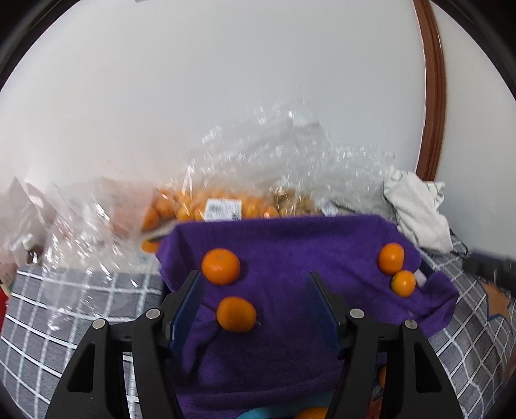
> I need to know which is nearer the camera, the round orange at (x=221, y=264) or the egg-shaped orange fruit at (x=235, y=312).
The egg-shaped orange fruit.
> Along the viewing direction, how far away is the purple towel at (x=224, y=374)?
121 mm.
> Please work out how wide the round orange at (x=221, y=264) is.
41 mm.
